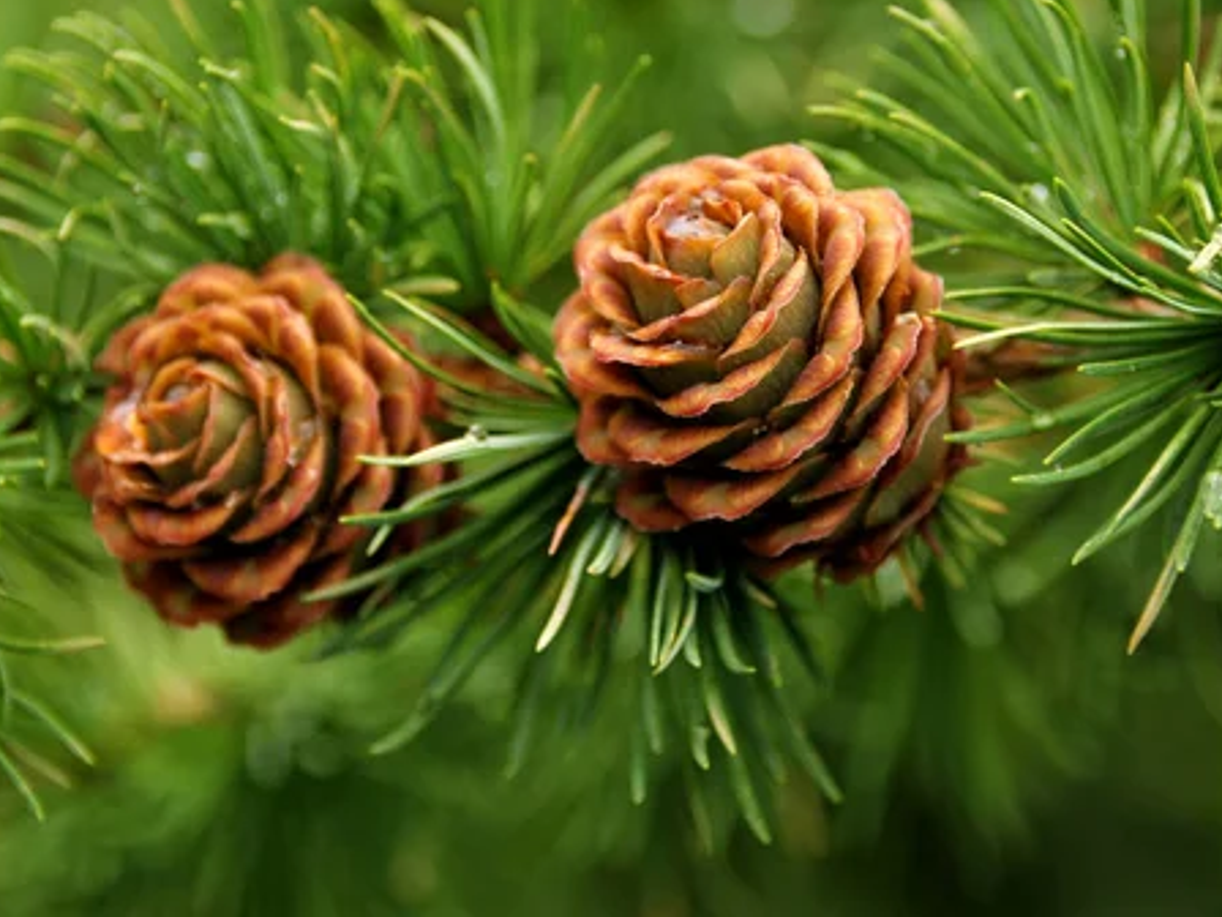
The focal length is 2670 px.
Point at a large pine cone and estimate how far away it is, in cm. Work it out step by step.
Pixel: (765, 361)
Opposite edges: (645, 181), (890, 552)
Size in pixels = √((890 - 645)² + (552 - 181)²) = 445 px
Actual size ≈ 2.8 cm
Distance from the camera = focal length · actual size / size in pixels = 2670 · 2.8 / 445 = 16.8 cm
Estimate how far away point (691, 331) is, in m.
0.17
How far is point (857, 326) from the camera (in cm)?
16.5
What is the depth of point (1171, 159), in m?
0.18
